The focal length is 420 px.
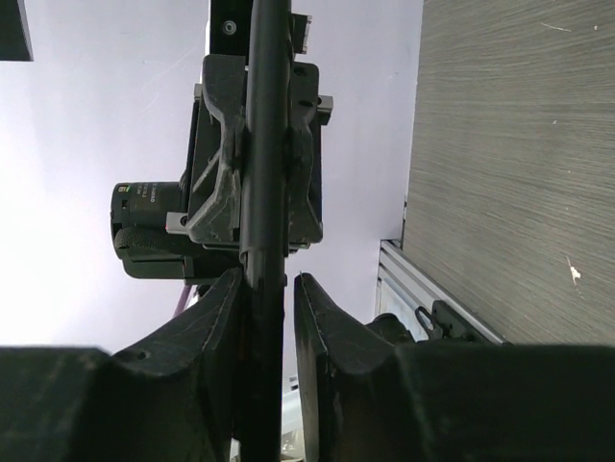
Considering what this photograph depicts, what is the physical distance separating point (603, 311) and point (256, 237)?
322 mm

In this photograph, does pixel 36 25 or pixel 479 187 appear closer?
pixel 479 187

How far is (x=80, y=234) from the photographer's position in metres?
0.659

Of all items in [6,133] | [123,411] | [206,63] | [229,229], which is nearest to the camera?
[123,411]

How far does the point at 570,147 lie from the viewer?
1.153 ft

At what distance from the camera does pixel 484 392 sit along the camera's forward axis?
0.033 metres

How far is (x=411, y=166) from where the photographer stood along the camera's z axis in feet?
2.082

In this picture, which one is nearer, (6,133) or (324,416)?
(324,416)

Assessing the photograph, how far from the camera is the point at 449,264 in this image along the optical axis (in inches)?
21.49

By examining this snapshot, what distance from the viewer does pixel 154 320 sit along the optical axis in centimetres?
72.9

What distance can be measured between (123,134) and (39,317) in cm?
35.4

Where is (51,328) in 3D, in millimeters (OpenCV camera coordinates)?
(-451, 172, 695)

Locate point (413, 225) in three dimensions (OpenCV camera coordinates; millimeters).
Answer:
(159, -8, 640)

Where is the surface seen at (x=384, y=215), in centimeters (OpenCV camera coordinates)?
(13.6, -2.8, 75.3)

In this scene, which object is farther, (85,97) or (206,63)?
(85,97)

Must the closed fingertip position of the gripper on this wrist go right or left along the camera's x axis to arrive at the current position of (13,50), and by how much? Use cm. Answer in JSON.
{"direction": "left", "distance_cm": 22.3}

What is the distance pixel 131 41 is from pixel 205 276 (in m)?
0.459

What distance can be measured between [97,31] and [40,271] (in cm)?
39.5

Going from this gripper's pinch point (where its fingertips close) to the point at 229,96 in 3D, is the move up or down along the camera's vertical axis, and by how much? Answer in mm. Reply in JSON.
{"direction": "up", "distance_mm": 81}

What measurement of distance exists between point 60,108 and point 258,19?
0.595 m

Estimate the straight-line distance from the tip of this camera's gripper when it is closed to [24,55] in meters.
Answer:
0.316

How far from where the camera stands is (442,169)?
21.60 inches

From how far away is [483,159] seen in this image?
0.464 meters

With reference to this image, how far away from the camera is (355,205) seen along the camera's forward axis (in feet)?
2.415

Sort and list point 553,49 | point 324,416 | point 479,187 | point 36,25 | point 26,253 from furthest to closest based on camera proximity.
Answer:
1. point 26,253
2. point 36,25
3. point 479,187
4. point 553,49
5. point 324,416

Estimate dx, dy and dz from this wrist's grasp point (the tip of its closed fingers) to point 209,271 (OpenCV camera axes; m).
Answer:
(-0.060, 0.014, 0.162)

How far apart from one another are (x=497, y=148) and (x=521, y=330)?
0.183 m
